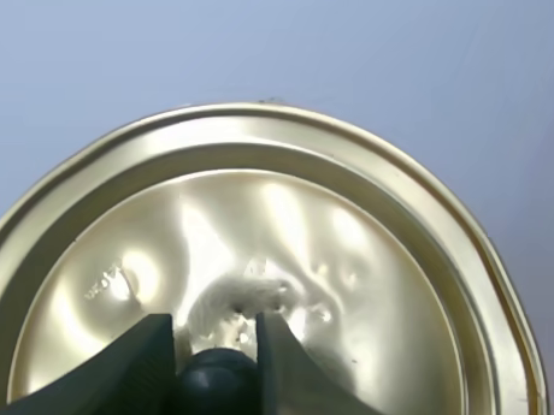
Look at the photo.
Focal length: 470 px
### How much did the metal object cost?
Can't tell from the photo.

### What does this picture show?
A round, shiny gold-coloured metal object with a dented surface lies on a pale blue-grey background, with dark gripper fingers and a dark rounded object at the bottom edge.

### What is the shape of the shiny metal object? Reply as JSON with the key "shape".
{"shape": "round"}

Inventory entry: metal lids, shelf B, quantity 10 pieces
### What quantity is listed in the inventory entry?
10 pieces

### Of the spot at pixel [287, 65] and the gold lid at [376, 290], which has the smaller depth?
The gold lid at [376, 290], by the look of it.

